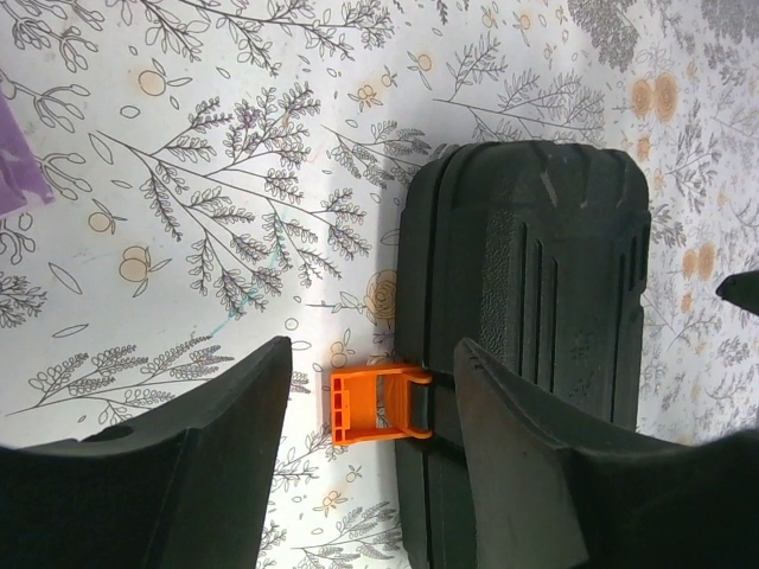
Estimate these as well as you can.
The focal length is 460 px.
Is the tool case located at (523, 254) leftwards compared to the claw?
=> Nope
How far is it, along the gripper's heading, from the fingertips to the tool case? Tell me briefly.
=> 5.7 centimetres in the pointing direction.
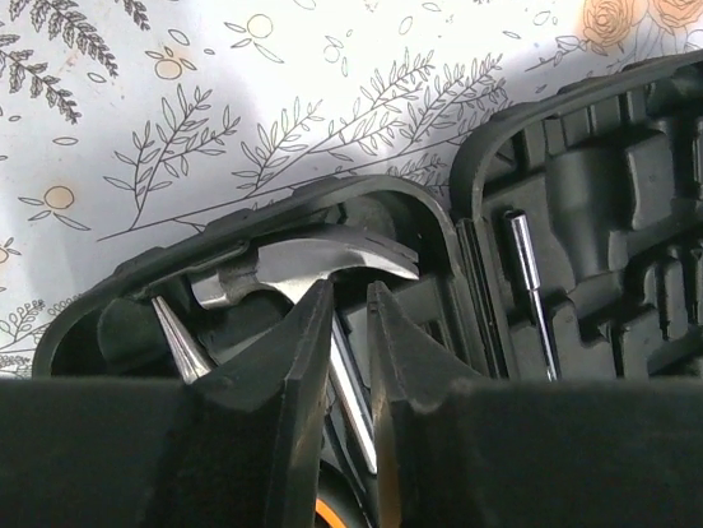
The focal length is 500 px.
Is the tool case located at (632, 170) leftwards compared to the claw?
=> Nope
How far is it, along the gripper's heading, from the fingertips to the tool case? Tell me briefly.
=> 6.6 centimetres in the pointing direction.
